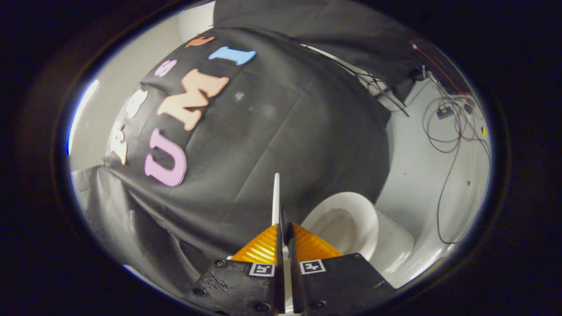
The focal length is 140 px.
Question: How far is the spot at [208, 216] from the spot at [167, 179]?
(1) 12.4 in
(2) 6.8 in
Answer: (1)

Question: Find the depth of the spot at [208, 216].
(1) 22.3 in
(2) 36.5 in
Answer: (1)

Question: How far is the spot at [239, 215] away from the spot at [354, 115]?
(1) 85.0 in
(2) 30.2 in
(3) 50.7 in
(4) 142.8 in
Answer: (2)

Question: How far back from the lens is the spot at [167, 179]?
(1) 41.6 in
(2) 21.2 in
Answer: (2)

